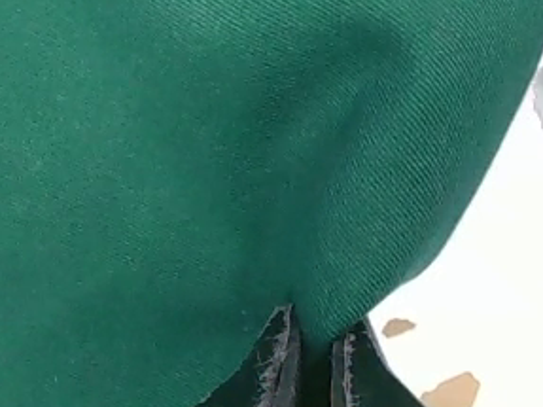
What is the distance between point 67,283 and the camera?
178mm

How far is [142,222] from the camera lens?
0.565 ft

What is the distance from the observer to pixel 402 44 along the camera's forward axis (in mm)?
132

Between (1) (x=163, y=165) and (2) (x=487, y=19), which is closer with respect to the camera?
(2) (x=487, y=19)

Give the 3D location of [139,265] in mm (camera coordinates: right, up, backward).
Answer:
(-30, -14, -175)

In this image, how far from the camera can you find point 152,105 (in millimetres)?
164

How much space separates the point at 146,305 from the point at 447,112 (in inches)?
3.37

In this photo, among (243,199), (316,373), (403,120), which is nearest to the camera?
(316,373)

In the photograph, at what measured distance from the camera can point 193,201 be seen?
16.8cm

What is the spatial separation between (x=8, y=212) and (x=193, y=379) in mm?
57

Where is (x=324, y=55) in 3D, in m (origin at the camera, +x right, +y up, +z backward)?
(0.010, 0.028, -0.141)

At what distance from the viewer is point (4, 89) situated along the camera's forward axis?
0.171 meters

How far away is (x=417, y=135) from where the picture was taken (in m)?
0.131

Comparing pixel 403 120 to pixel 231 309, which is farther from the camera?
pixel 231 309

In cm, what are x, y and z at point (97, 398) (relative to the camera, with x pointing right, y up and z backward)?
(-4.1, -4.7, -18.5)

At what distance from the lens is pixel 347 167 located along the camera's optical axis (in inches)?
5.27

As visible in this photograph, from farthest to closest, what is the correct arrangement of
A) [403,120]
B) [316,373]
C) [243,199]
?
[243,199] > [403,120] > [316,373]

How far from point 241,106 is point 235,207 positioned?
0.023 meters

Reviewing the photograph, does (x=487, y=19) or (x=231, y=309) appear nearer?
(x=487, y=19)

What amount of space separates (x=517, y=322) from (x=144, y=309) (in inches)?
4.34

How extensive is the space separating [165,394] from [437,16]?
0.109m

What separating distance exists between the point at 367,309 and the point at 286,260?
22 millimetres

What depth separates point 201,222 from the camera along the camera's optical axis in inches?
6.62
